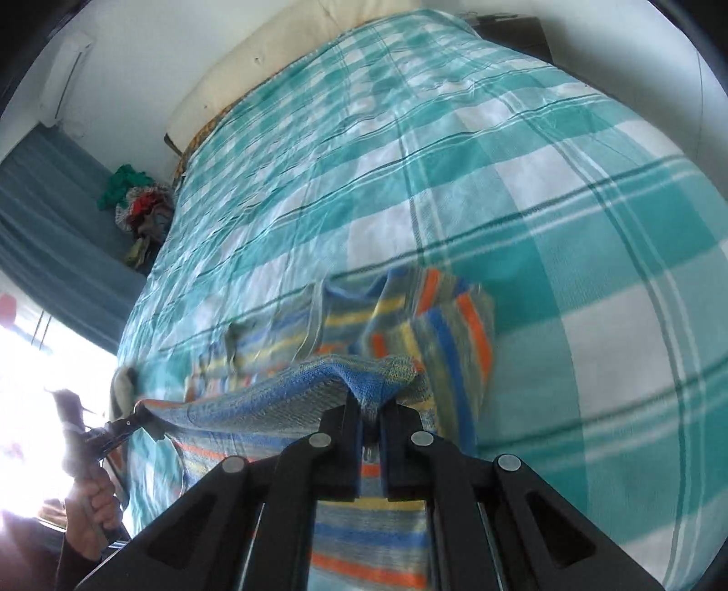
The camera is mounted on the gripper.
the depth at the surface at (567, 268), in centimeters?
I'd say 16.0 cm.
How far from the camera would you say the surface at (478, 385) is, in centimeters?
Depth: 16.7 cm.
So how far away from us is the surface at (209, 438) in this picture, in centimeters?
Somewhere near 22.0 cm.
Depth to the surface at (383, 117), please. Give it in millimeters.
Approximately 437 mm.
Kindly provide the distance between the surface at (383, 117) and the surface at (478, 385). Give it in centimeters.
It comes to 49.6 cm.
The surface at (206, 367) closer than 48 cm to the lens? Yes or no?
Yes.
